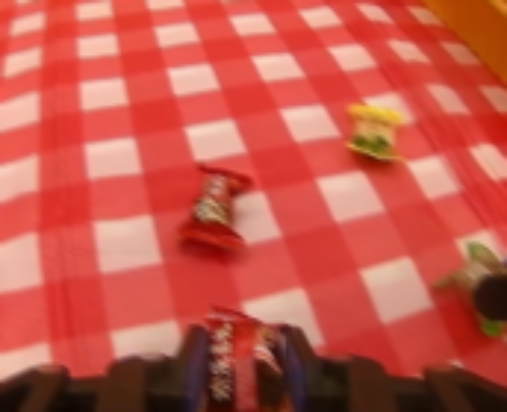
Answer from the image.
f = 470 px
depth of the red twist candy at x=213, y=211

205 millimetres

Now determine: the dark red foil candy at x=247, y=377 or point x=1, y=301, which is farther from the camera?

point x=1, y=301

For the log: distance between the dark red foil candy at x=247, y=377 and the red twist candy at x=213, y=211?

88 millimetres

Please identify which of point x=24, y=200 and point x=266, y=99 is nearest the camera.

point x=24, y=200

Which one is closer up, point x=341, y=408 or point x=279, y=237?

point x=341, y=408

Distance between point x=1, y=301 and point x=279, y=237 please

133 millimetres

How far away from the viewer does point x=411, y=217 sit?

233 millimetres

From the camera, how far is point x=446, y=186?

247 millimetres

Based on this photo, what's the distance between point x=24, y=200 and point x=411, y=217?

200 millimetres

